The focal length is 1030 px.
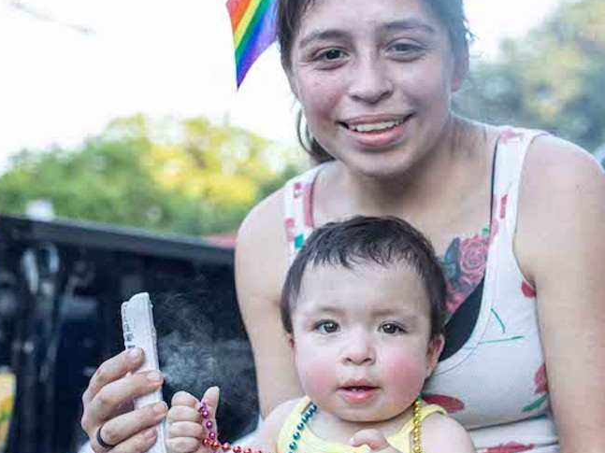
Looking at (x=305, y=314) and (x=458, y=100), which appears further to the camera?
(x=458, y=100)

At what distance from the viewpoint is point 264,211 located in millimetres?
2105

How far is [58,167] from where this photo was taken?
73.5 ft

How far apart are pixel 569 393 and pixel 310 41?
0.75m

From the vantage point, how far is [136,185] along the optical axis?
23.4m

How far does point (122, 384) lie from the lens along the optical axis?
1521 millimetres

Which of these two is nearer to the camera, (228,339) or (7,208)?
(228,339)

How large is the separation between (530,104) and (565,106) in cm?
152

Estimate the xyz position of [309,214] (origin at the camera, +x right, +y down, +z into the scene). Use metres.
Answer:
(0.01, -0.02, 2.03)

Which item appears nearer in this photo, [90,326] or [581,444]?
[581,444]

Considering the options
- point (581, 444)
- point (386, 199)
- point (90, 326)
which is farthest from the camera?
point (90, 326)

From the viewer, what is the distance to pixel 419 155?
5.93ft

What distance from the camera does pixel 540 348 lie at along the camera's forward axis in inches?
69.0

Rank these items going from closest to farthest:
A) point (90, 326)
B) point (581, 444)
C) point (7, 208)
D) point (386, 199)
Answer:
point (581, 444), point (386, 199), point (90, 326), point (7, 208)

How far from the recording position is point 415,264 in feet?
5.53

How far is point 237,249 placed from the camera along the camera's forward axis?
210 centimetres

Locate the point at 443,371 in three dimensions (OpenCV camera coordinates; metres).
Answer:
(0.24, 0.25, 1.76)

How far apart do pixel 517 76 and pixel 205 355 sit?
42.4 meters

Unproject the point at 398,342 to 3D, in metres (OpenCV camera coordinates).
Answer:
(0.15, 0.19, 1.64)

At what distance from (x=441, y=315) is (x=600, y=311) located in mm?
263

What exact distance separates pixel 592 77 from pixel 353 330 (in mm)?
43096

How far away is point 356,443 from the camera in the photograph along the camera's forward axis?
1.42 m

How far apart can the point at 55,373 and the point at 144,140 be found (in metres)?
21.5
